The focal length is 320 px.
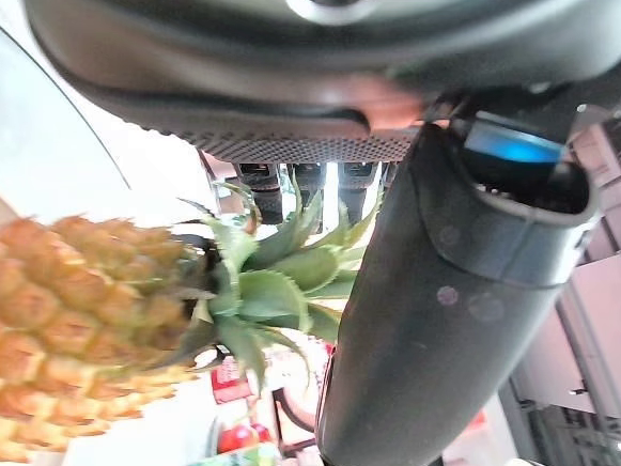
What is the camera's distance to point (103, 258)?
0.124 meters

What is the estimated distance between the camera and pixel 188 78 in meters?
0.056

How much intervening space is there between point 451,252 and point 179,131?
0.062 metres

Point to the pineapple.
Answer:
[49, 327]

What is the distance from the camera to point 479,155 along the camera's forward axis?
5.7 cm

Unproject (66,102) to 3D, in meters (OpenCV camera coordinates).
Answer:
(-0.230, -0.123, 0.333)

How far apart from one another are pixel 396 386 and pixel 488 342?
1.00 inches

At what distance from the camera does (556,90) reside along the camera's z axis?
51mm

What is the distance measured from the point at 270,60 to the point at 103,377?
0.110m

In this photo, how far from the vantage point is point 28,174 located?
0.865 ft

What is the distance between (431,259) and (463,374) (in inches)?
1.16

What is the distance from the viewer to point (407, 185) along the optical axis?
6.4 cm

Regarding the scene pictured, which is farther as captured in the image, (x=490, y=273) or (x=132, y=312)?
(x=132, y=312)

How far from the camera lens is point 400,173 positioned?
2.63 inches

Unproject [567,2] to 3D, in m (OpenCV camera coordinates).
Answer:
(0.032, -0.029, 0.041)

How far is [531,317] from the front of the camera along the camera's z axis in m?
0.061

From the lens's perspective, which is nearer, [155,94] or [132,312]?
[155,94]
